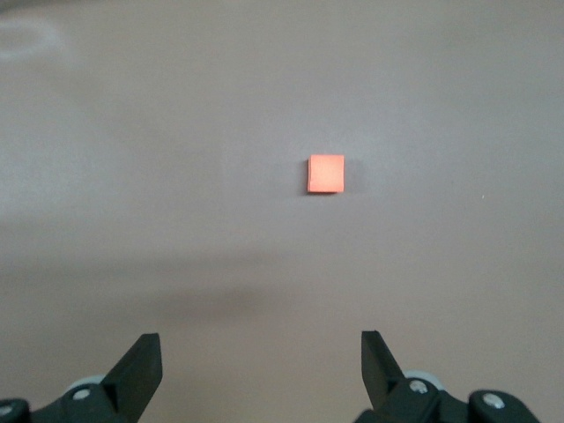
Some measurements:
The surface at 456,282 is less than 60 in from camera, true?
Yes
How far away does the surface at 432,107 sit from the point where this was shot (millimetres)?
648 mm
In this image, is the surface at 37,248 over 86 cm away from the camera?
No
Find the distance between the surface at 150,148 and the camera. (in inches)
25.9 in
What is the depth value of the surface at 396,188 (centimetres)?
65.8 cm
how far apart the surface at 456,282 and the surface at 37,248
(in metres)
0.829 m
